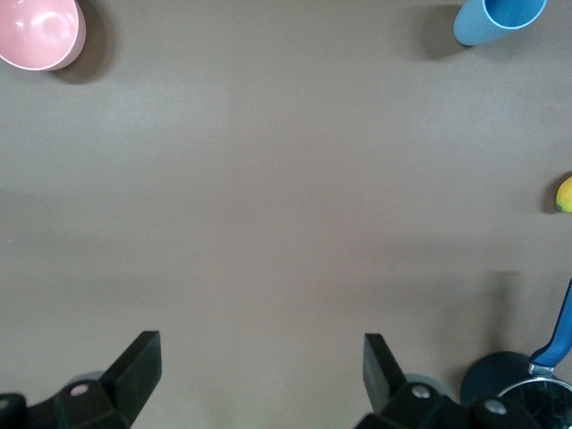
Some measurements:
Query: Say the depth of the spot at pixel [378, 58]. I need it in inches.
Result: Estimated at 20.6 in.
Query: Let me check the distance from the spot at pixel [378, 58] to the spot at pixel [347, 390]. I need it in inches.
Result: About 22.2 in apart.
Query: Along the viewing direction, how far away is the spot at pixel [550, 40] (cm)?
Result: Maybe 51.8 cm.
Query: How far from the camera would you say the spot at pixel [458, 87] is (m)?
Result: Roughly 0.530 m from the viewpoint.
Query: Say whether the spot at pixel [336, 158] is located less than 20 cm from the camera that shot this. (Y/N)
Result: N.
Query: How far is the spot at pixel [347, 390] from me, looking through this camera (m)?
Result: Close to 0.620 m.
